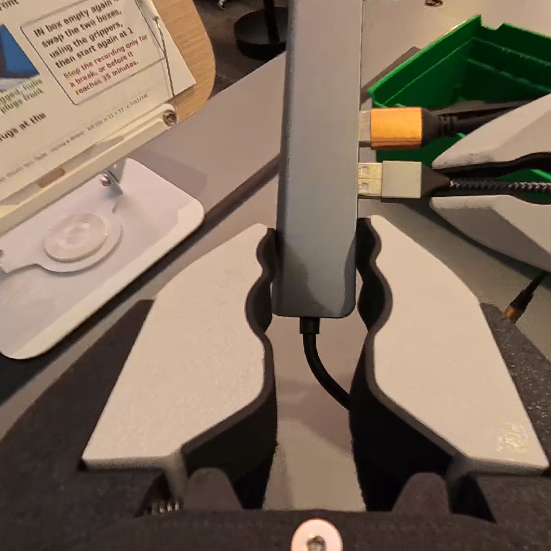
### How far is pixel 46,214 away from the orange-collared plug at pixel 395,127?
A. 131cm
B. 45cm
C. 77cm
B

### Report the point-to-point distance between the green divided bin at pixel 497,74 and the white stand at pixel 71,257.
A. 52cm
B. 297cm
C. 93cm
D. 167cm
A

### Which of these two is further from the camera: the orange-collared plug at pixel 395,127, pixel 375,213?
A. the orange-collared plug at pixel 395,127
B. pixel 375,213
B

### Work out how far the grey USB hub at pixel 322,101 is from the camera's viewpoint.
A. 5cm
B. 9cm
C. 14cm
C

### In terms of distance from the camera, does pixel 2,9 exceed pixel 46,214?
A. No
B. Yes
A

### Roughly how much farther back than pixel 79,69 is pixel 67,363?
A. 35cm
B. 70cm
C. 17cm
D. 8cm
D

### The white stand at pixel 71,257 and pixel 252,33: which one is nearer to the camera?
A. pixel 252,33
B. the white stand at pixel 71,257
B

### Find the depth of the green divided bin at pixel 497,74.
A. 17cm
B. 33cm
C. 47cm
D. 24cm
C

